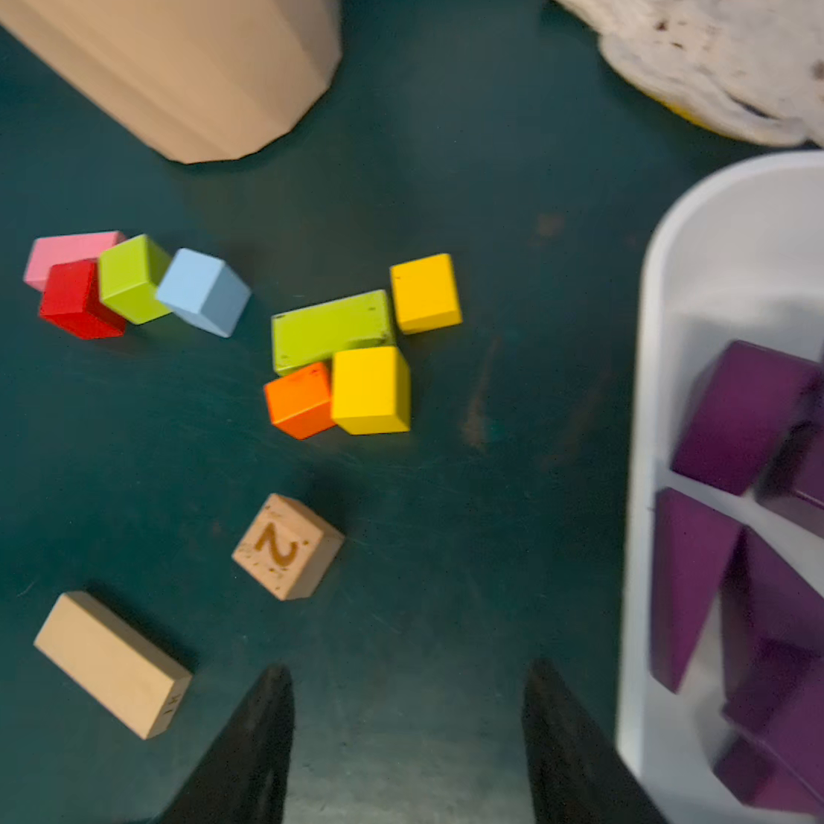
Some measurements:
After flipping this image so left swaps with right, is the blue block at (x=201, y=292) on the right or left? Right.
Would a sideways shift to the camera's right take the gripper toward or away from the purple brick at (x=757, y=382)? Toward.
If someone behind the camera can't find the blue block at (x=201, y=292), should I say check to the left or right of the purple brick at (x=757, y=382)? Left.
